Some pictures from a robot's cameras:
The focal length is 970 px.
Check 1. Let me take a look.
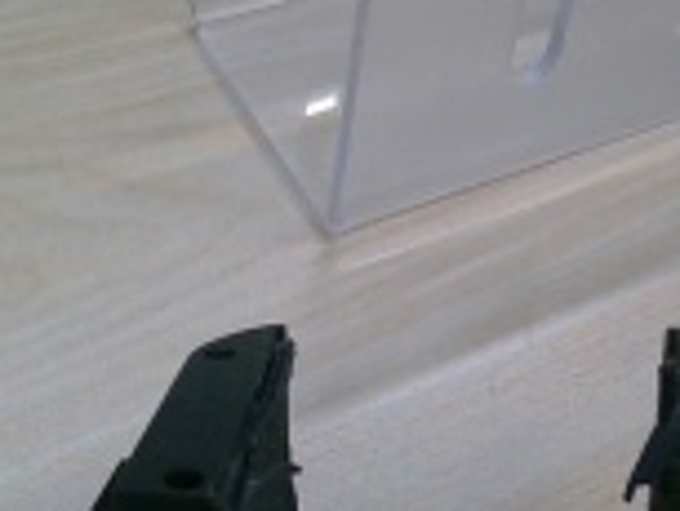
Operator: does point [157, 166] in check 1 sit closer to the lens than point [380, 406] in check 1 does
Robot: No.
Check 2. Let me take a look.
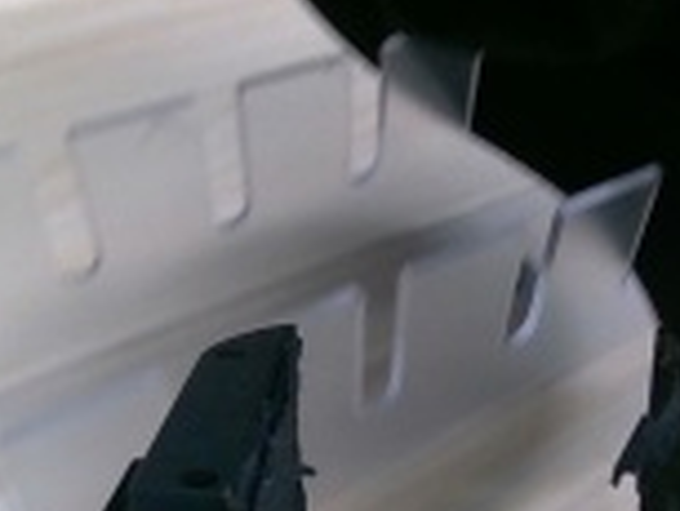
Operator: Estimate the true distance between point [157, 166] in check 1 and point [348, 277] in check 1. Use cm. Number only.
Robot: 4.5
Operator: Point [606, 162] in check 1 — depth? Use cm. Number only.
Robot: 20.8
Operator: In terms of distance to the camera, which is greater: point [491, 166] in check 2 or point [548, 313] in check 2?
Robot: point [491, 166] in check 2
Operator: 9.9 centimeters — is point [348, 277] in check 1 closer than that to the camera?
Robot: No.
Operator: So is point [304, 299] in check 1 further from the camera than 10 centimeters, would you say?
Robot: Yes.
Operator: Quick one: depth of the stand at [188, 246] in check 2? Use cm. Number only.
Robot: 23.7
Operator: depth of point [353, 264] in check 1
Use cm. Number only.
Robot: 18.4
